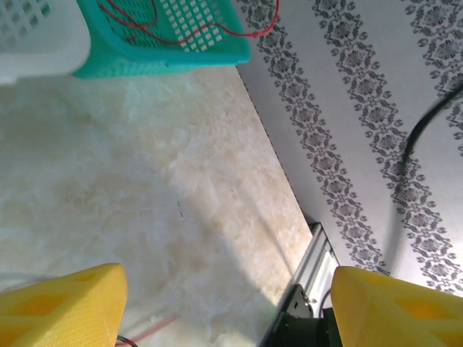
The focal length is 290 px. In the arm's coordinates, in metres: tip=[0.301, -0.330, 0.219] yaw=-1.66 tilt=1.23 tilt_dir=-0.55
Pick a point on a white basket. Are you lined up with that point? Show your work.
White basket: pixel (44, 32)
Where the gripper would land if lowered vertically: (11, 315)
Error right in the picture ~ -0.068 m, ignoring height (the point only appears right of the landing spot because of the viewpoint)
Error up in the picture ~ 0.169 m
Picture right, in the arm's axes = (cos(yaw), sin(yaw)) = (cos(-1.66), sin(-1.66)) = (-0.089, -0.996)
Picture up, in the arm's axes = (-sin(yaw), cos(yaw)) = (0.996, -0.089)
Move = error right * picture right + error up * picture up = -0.068 * (-0.089, -0.996) + 0.169 * (0.996, -0.089) = (0.174, 0.053) m
New position = tip + move = (0.301, -0.330) + (0.174, 0.053) = (0.475, -0.277) m
Distance to move = sqrt(0.174**2 + 0.053**2) = 0.182 m
Lined up (within 0.02 m)? 0.182 >= 0.02, so no
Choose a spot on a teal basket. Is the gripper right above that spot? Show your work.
Teal basket: pixel (116, 57)
Where the gripper would land if lowered vertically: (11, 315)
Error right in the picture ~ -0.021 m, ignoring height (the point only appears right of the landing spot because of the viewpoint)
Error up in the picture ~ 0.182 m
Picture right, in the arm's axes = (cos(yaw), sin(yaw)) = (cos(-1.66), sin(-1.66)) = (-0.089, -0.996)
Picture up, in the arm's axes = (-sin(yaw), cos(yaw)) = (0.996, -0.089)
Move = error right * picture right + error up * picture up = -0.021 * (-0.089, -0.996) + 0.182 * (0.996, -0.089) = (0.183, 0.005) m
New position = tip + move = (0.301, -0.330) + (0.183, 0.005) = (0.484, -0.325) m
Distance to move = sqrt(0.183**2 + 0.005**2) = 0.183 m
Lined up (within 0.02 m)? 0.183 >= 0.02, so no
